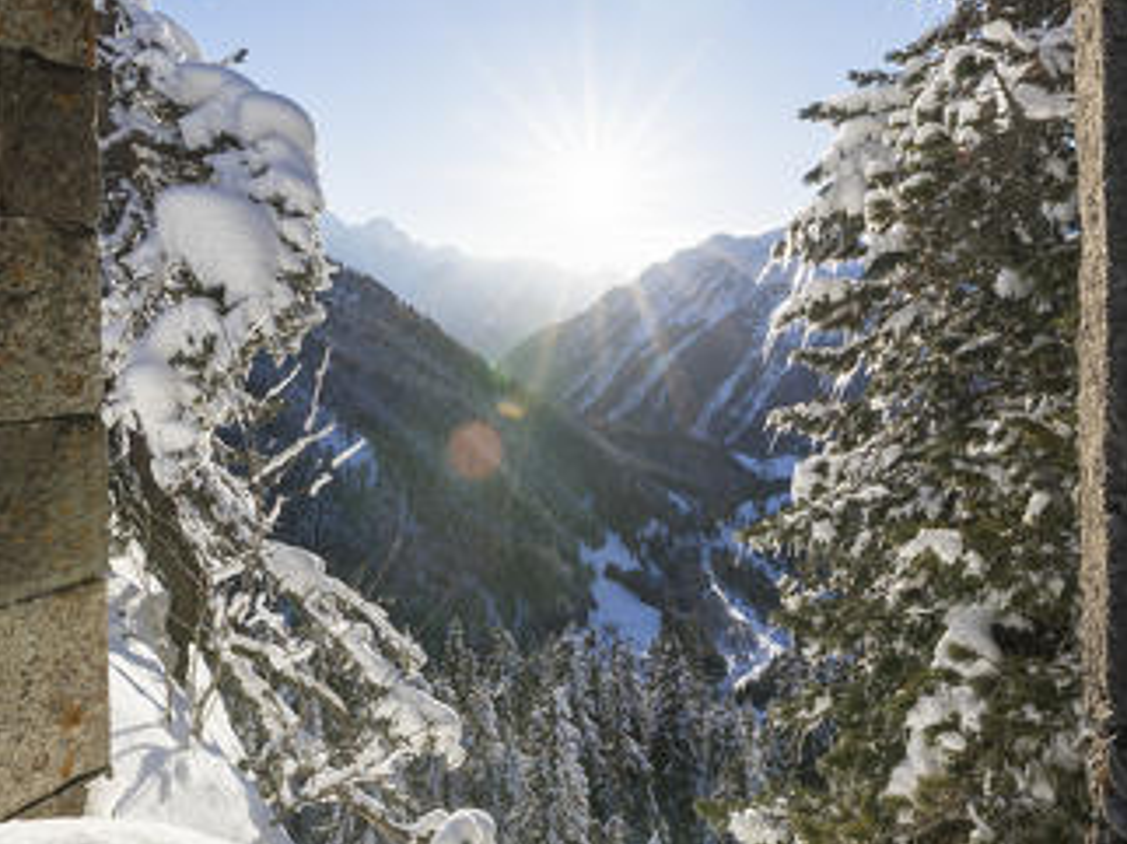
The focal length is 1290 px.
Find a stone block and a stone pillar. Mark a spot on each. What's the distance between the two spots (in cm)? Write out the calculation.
Stone block: at (40, 705), depth: about 233.8 cm
Stone pillar: at (43, 362), depth: about 241.8 cm
Gap in the image plane: about 61.8 cm
Depth gap = 241.8 - 233.8 = 8.0 cm
Distance = sqrt(gap in the image plane^2 + depth gap^2) = sqrt(61.8^2 + 8.0^2) = 62.3 cm
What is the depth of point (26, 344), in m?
2.399
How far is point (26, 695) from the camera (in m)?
2.320
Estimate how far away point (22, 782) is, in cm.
231.6
